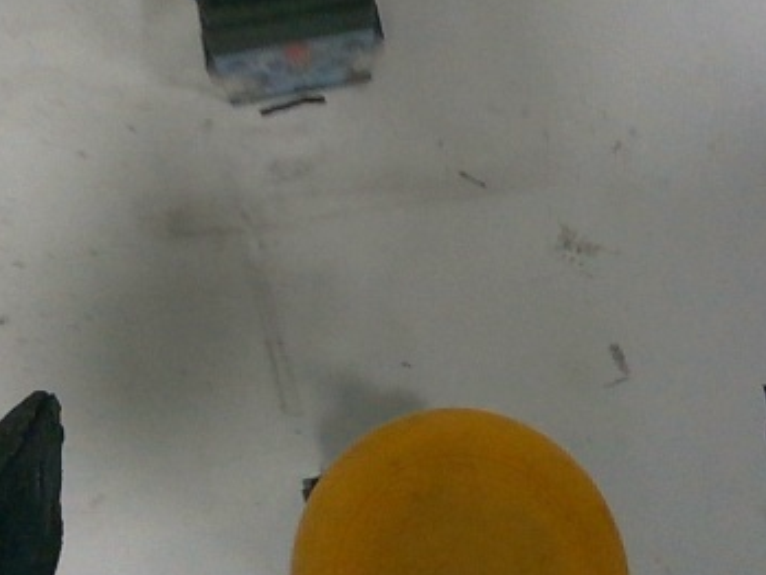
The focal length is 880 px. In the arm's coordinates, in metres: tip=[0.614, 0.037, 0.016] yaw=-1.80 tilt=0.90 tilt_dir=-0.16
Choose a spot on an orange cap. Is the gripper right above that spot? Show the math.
Orange cap: at (464, 558)
Where the gripper would land: (381, 400)
Offset right in the image ~ 0.008 m
Offset up in the image ~ -0.018 m
Image right, in the arm's axes = (cos(yaw), sin(yaw)) = (cos(-1.80), sin(-1.80)) = (-0.227, -0.974)
Image up, in the arm's axes = (-sin(yaw), cos(yaw)) = (0.974, -0.227)
Move = offset right * image right + offset up * image up = 0.008 * (-0.227, -0.974) + (-0.018) * (0.974, -0.227) = (-0.019, -0.004) m
Target = tip + move = (0.614, 0.037) + (-0.019, -0.004) = (0.595, 0.033) m
Distance to move = sqrt((-0.019)**2 + (-0.004)**2) = 0.019 m
Lined up (within 0.02 m)? 0.019 < 0.02, so yes
